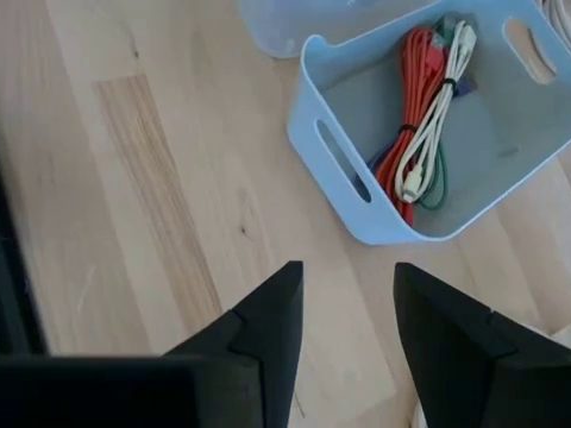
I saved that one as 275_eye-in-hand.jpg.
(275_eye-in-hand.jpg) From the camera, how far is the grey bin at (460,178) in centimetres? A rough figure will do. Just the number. 31
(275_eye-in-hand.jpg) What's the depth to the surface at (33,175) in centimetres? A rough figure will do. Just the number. 25
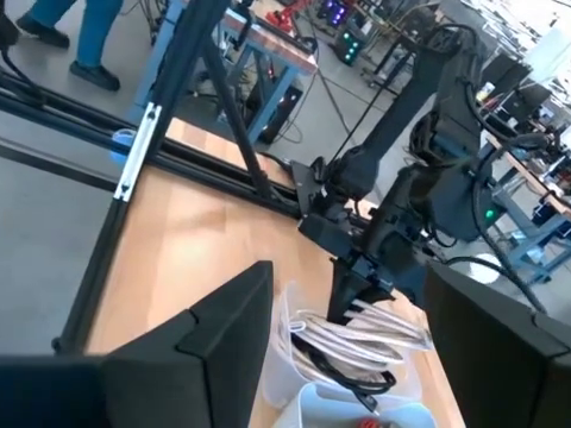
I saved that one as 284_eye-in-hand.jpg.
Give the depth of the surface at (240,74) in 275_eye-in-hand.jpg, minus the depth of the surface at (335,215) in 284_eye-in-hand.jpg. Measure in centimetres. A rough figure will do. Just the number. -48
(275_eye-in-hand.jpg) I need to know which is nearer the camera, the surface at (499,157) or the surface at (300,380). surface at (300,380)
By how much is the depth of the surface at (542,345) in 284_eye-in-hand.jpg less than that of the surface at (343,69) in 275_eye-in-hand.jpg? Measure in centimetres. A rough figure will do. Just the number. 22
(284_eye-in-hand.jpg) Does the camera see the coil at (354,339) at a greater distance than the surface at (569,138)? no
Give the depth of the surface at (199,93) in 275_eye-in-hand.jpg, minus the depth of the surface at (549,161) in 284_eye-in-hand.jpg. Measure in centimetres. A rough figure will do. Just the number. -303
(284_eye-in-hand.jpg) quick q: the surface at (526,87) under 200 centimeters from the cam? no
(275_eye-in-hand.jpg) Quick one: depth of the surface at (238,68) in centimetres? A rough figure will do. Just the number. 29
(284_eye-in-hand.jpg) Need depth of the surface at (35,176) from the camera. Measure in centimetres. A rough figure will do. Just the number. 160
